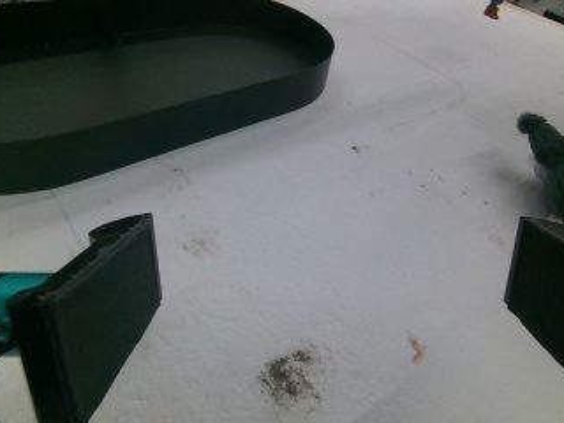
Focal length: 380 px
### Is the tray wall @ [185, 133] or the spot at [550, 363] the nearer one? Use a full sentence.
Of the tray wall @ [185, 133] and the spot at [550, 363], nearest the camera position is the spot at [550, 363].

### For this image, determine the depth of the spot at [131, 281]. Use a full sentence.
From the look of it, the spot at [131, 281] is 8 cm from the camera.

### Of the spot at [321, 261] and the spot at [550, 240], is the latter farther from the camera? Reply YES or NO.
NO.

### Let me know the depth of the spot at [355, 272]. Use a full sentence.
From the lens, the spot at [355, 272] is about 18 cm away.

